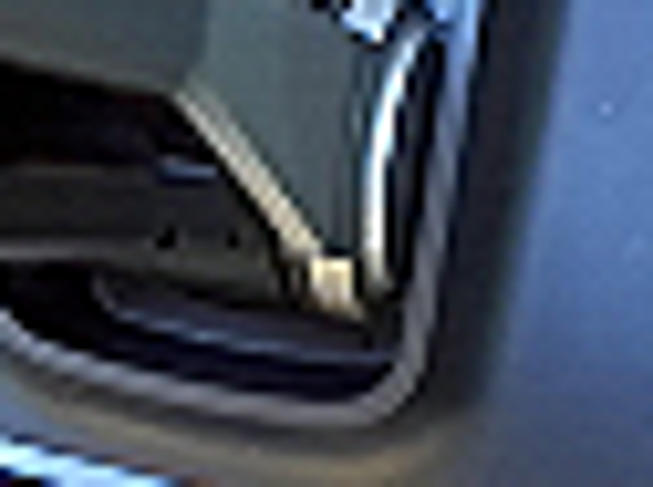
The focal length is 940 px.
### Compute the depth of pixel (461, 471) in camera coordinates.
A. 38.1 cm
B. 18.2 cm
A

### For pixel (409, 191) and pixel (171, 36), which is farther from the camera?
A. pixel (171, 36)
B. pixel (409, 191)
B

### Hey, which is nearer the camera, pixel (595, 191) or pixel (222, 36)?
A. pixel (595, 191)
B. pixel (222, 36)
B

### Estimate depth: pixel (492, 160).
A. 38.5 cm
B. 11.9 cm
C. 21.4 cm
A

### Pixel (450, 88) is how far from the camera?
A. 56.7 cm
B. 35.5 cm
B

